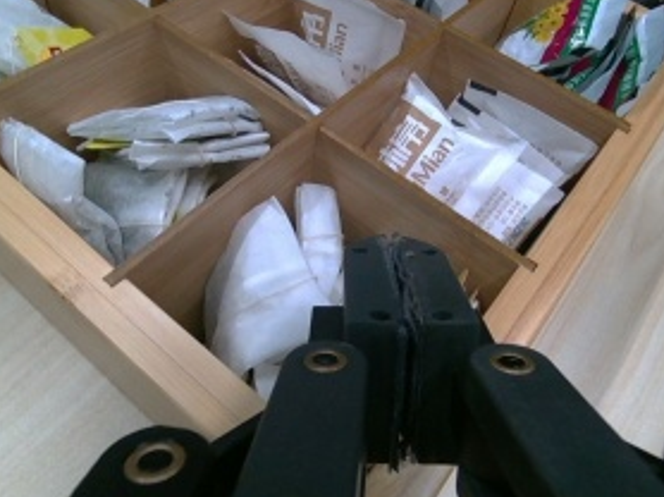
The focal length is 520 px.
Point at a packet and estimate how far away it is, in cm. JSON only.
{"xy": [347, 27], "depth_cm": 19.7}
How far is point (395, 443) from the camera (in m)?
0.085
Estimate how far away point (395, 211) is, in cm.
14.9
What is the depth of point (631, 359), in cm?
20.4
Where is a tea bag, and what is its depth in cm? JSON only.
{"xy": [46, 166], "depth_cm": 13.1}
